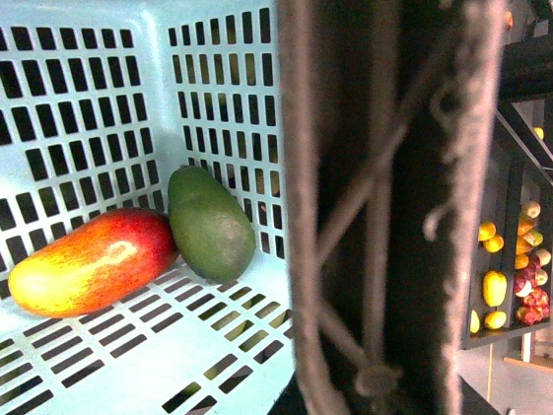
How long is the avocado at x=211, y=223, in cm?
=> 9.2
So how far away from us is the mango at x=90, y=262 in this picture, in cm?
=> 25.1
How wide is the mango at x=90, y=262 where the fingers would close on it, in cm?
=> 5.5
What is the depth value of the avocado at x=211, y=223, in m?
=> 0.278
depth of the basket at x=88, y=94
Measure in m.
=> 0.269
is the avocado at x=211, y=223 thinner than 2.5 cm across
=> no
